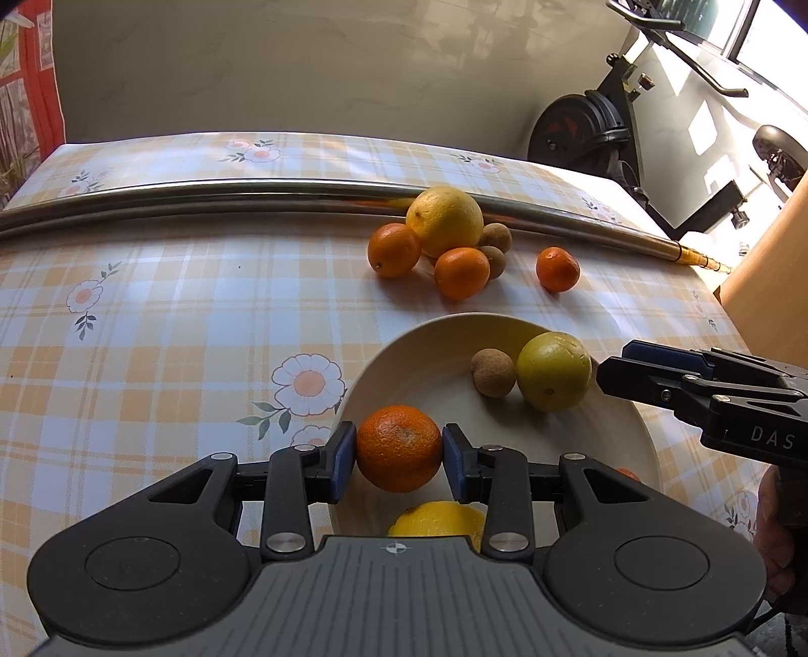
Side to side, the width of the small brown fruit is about 2.5 cm.
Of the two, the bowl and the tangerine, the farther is the bowl.
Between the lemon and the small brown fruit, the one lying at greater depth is the small brown fruit.
